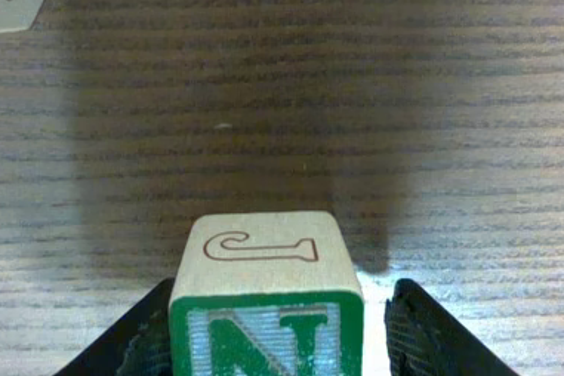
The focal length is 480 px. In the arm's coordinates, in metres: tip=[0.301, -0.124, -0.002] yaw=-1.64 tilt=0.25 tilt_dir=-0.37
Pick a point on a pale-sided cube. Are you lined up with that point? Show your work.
Pale-sided cube: at (265, 313)
Spot straight below the gripper: (279, 306)
Offset right in the picture ≈ -0.003 m
Offset up in the picture ≈ 0.012 m
Picture right, in the arm's axes = (cos(yaw), sin(yaw)) = (cos(-1.64), sin(-1.64)) = (-0.069, -0.998)
Picture up, in the arm's axes = (-sin(yaw), cos(yaw)) = (0.998, -0.069)
Move = offset right · picture right + offset up · picture up = -0.003 · (-0.069, -0.998) + 0.012 · (0.998, -0.069) = (0.012, 0.002) m
Goal = tip + move = (0.301, -0.124) + (0.012, 0.002) = (0.313, -0.122) m
Length of the move = √(0.012² + 0.002²) = 0.012 m
Lined up (within 0.02 m)? 0.012 < 0.02, so yes
